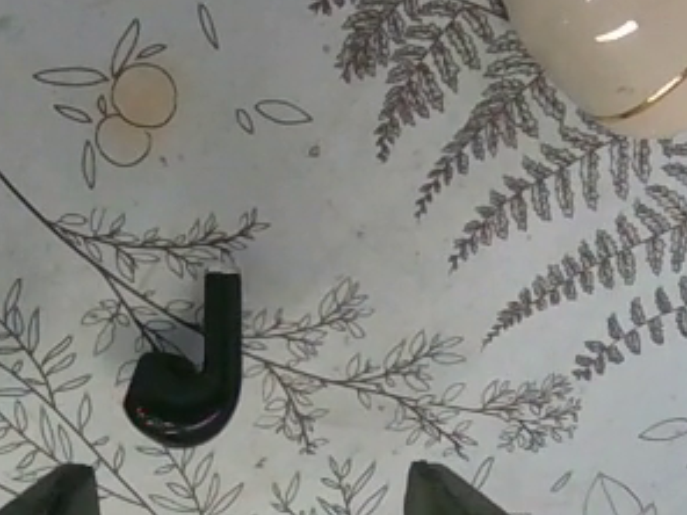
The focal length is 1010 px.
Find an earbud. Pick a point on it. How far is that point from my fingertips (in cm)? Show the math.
Where the fingertips would meet: at (250, 487), depth ≈ 14.9 cm
Earbud: at (182, 397), depth ≈ 17.1 cm
Ahead = object depth - fingertip depth = 17.1 - 14.9 = 2.2 cm
Right of the fingertips ≈ -1.2 cm
Down from the fingertips ≈ -1.3 cm
Straight-line distance = sqrt(ahead^2 + right^2 + down^2) = sqrt(2.2^2 + (-1.2)^2 + (-1.3)^2) = 2.8 cm
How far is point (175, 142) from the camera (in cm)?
15.7
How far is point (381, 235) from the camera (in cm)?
17.3
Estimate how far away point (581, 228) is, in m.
0.181
